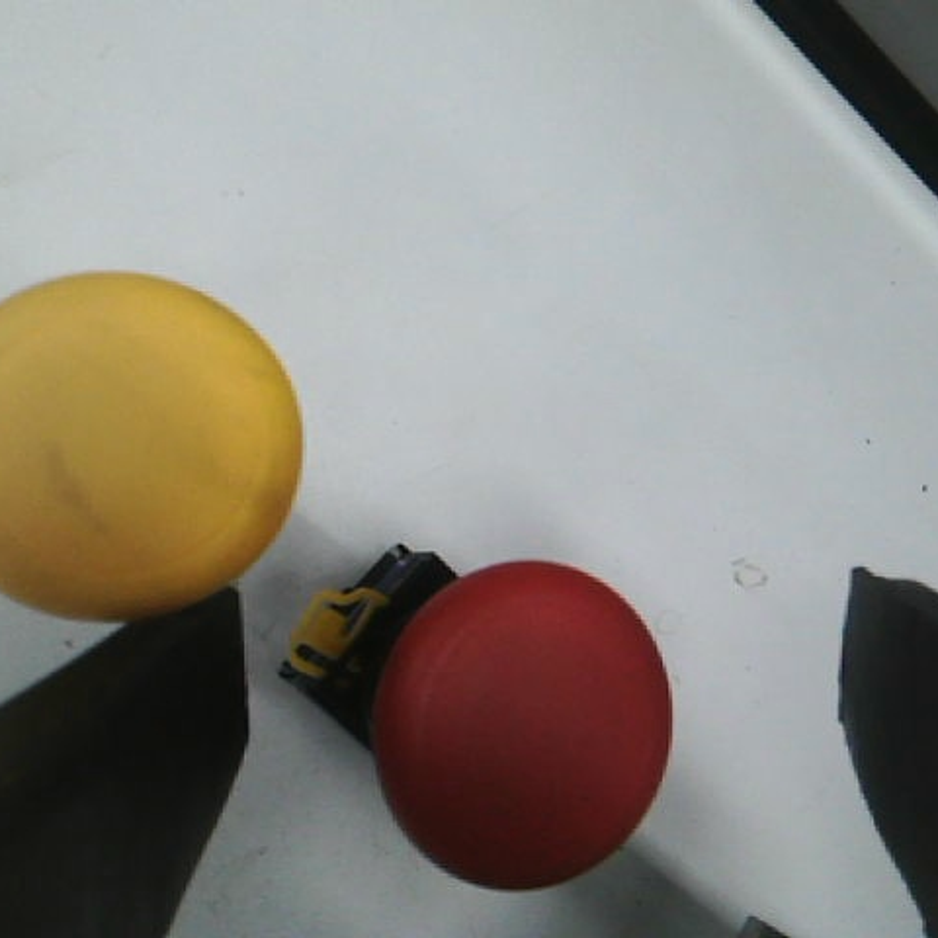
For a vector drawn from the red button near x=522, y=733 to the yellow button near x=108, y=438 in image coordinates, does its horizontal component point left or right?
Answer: left
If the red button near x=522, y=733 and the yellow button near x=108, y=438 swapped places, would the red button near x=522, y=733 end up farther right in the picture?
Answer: no
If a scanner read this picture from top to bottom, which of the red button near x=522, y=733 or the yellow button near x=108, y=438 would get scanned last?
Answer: the red button
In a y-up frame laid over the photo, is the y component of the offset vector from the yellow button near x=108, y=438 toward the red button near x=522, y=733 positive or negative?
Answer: negative
